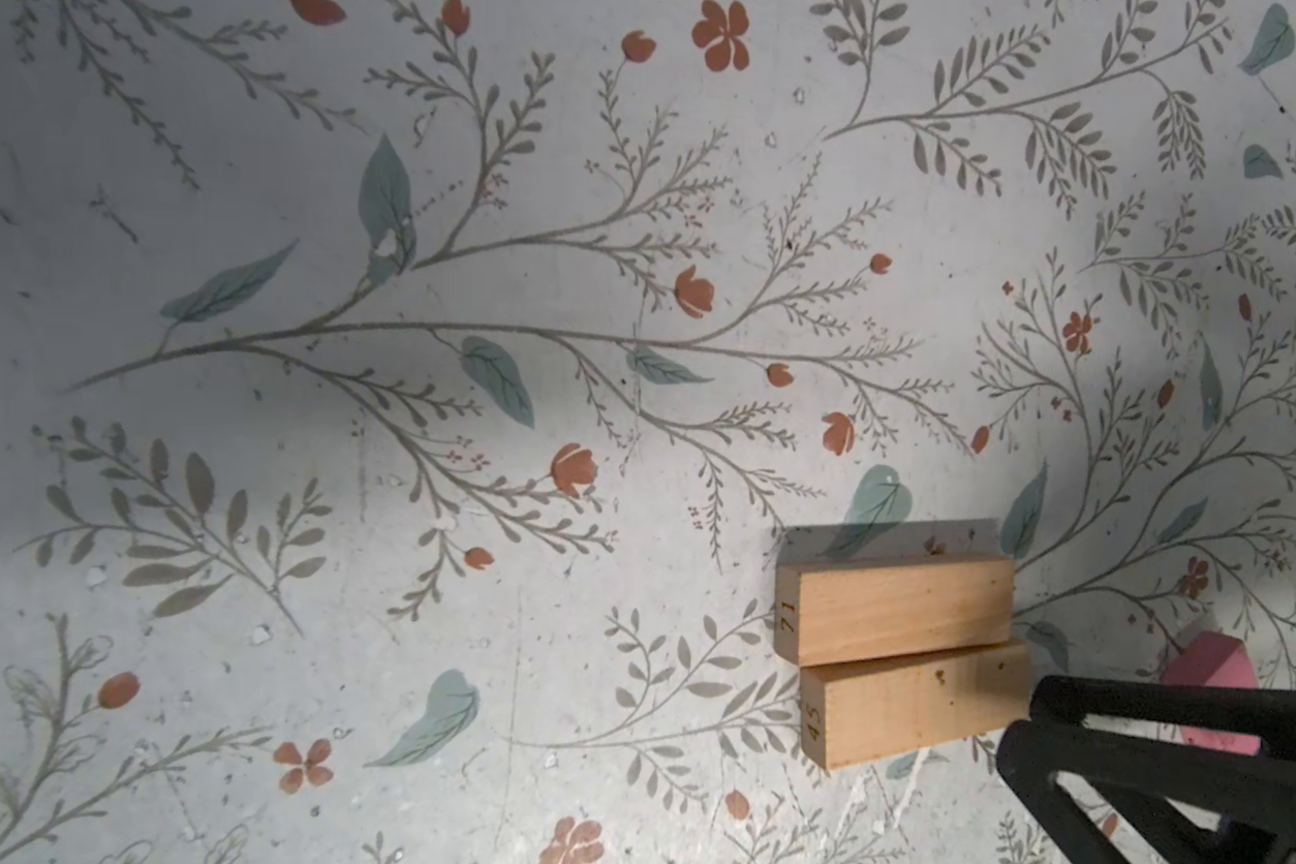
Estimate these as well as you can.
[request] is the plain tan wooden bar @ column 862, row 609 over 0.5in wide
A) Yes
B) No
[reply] A)
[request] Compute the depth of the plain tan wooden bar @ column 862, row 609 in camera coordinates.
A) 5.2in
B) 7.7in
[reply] B)
